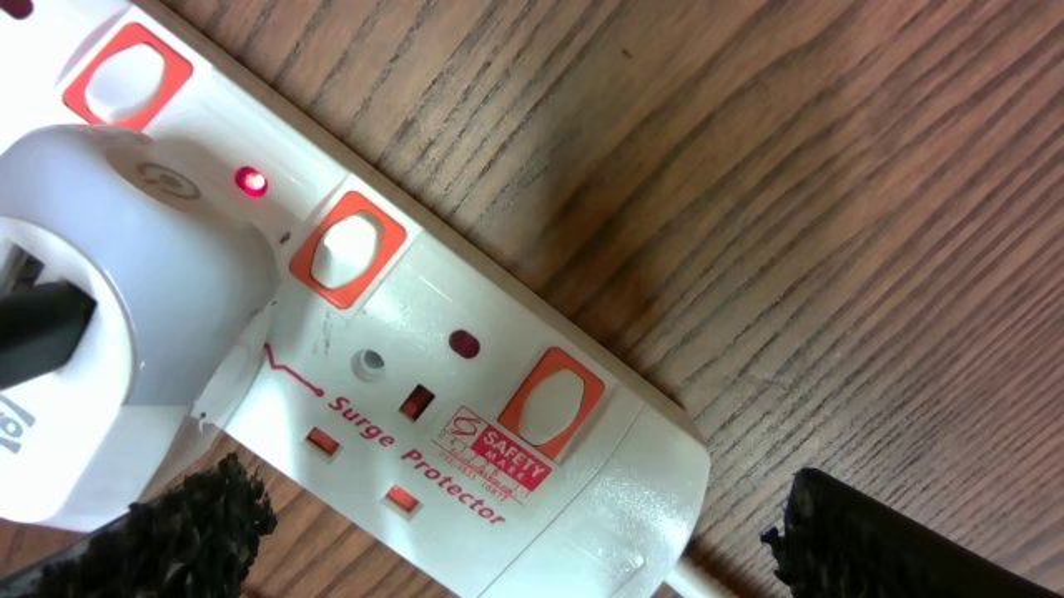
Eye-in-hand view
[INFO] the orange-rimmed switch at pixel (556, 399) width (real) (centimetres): 1.6
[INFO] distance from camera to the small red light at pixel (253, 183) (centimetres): 11.0
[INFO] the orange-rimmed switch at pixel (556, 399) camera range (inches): 4.6
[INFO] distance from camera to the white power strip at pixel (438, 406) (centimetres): 11.7
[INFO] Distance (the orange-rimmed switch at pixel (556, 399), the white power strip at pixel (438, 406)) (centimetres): 2.6
